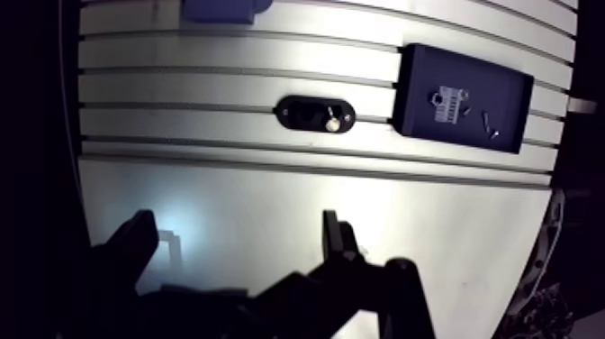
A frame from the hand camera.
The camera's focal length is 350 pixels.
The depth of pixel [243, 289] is 53 centimeters.
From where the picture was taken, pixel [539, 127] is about 47 centimeters away.
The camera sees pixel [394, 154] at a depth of 48 centimeters.
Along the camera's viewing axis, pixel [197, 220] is 49 centimeters out.
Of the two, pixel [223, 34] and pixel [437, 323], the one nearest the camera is pixel [223, 34].
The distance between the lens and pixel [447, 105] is 45 centimeters.
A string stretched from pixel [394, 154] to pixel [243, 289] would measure 32 centimeters.
